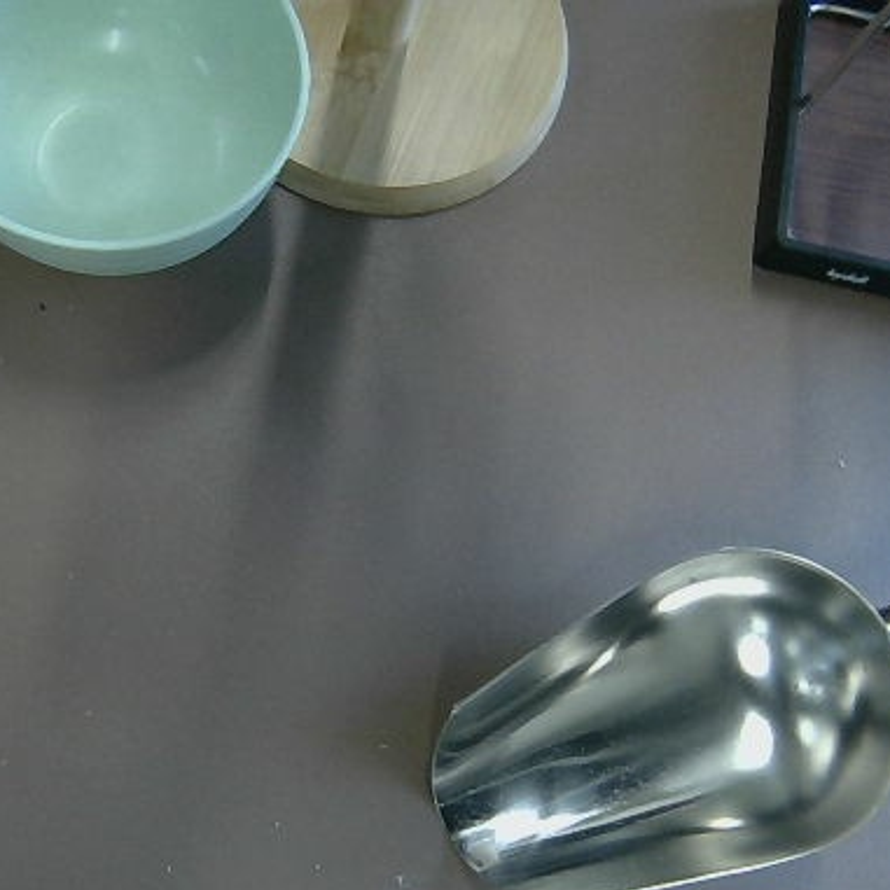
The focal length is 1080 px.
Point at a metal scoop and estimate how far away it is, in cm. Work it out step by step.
Position in the image: (713, 725)
Edge pixels: (711, 555), (773, 862)
Size in pixels = √((773 − 711)² + (862 − 555)²) = 313 px
Actual size ≈ 9.8 cm
Depth = focal length × actual size / size in pixels = 1080 × 9.8 / 313 = 33.8 cm
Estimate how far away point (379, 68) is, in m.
0.414
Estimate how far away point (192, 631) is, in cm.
36.7
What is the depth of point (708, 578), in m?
0.349
